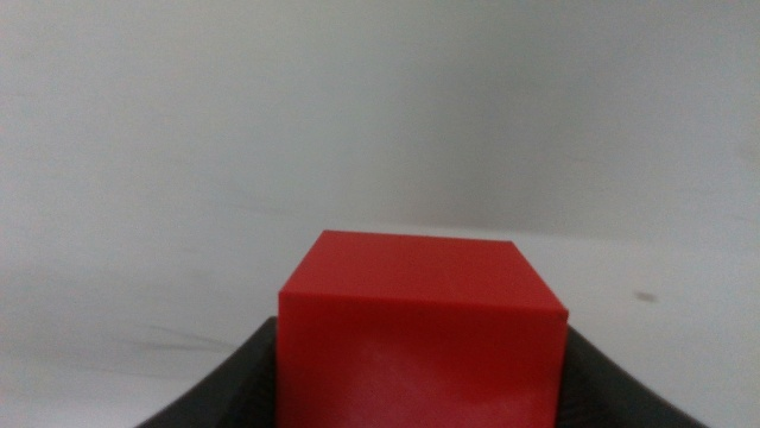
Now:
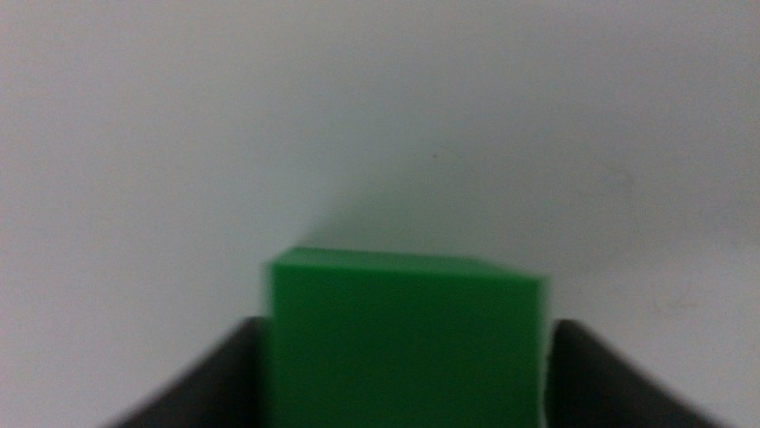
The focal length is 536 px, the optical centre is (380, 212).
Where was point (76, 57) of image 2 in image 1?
out of view
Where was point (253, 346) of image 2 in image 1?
on the gripper
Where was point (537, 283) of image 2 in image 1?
moved
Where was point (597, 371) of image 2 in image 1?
on the gripper
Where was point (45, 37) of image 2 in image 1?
out of view
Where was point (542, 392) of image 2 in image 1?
on the gripper
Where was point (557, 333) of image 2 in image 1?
on the gripper
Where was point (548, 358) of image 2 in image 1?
on the gripper
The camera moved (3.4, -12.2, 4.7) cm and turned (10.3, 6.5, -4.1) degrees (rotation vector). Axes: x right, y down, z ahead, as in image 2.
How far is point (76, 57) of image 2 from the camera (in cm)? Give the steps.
Same point in image 1: out of view, so can't triangulate
Depth by eye ~ 13.7 cm
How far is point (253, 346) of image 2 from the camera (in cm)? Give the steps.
Same point in image 1: it moves with the camera, so can't triangulate
Depth by eye ~ 10.2 cm
